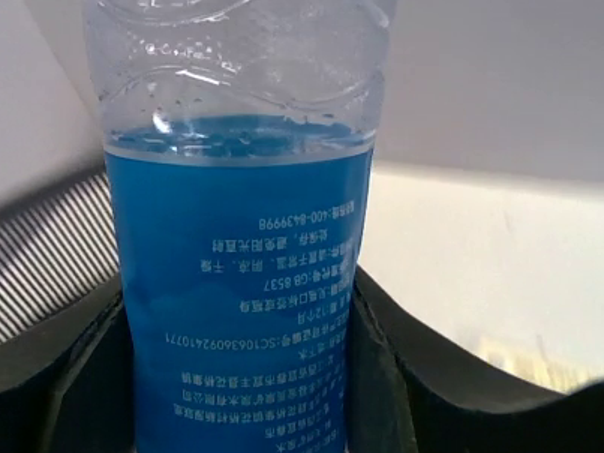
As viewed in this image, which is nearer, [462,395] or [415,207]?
[462,395]

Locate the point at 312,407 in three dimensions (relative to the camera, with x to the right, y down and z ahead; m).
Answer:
(0.002, 0.033, 0.110)

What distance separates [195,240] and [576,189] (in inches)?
26.09

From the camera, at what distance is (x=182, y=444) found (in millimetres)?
107

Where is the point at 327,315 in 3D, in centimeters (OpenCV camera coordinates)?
(0.4, 1.6, 10.7)

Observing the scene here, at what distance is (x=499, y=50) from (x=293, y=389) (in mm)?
582

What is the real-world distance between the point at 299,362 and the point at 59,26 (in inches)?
35.46

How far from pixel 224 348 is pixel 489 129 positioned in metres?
0.64

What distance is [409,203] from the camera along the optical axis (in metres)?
0.72

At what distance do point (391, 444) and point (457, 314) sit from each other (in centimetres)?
53.9

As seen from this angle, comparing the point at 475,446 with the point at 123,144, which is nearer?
the point at 475,446

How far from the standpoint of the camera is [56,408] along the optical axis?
77 millimetres

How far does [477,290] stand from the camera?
24.15 inches

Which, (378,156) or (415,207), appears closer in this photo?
(415,207)

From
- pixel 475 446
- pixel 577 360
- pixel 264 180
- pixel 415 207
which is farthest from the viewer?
pixel 415 207

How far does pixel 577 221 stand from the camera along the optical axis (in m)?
0.64

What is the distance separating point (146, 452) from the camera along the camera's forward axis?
0.11 m

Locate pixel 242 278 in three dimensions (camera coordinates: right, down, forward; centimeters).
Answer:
(-1.0, 0.8, 9.5)

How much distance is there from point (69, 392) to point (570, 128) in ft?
2.16

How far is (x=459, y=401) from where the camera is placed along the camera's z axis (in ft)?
0.21

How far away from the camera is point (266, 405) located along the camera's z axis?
4.09 inches

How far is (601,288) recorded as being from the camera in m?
0.58

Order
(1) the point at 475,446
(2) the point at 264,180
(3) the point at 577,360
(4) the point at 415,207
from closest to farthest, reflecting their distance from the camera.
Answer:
(1) the point at 475,446 → (2) the point at 264,180 → (3) the point at 577,360 → (4) the point at 415,207
